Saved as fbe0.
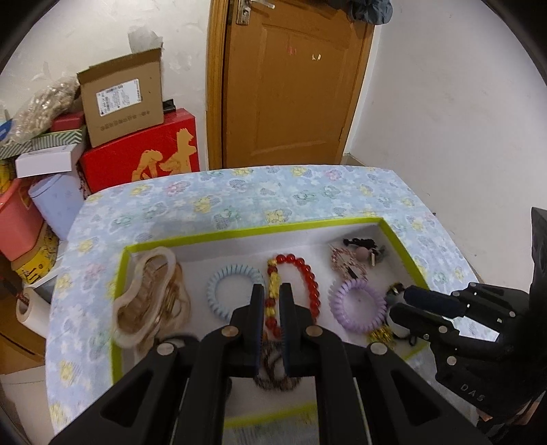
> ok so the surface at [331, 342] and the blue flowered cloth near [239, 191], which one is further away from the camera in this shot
The blue flowered cloth near [239, 191].
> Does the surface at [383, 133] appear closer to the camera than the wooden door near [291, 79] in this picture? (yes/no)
No.
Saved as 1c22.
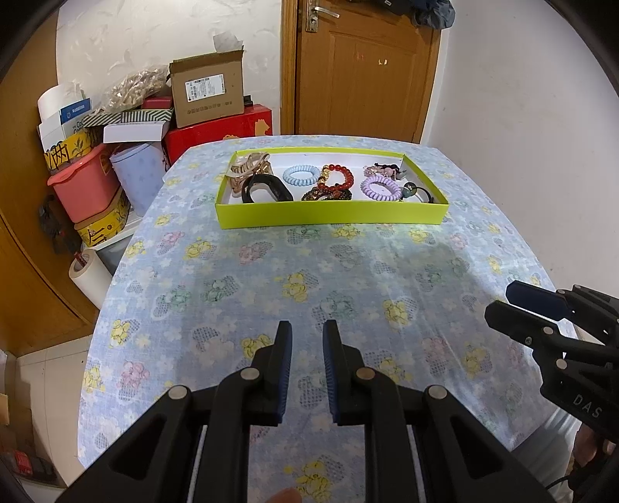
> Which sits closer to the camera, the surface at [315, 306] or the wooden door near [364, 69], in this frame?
The surface at [315, 306].
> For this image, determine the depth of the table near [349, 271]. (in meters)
0.217 m.
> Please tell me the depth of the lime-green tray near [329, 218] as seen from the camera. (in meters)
0.253 m.
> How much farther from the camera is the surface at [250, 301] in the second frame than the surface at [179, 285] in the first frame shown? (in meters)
0.037 m.
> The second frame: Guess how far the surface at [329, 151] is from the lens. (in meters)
0.340 m.
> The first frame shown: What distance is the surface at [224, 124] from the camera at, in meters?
0.760 m.
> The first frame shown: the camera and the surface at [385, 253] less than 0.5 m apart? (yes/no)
Yes.
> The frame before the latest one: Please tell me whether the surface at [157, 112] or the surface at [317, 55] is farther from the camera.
The surface at [317, 55].
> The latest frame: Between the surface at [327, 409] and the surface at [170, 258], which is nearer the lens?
The surface at [327, 409].
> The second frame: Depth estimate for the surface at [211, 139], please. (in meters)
0.698 m.
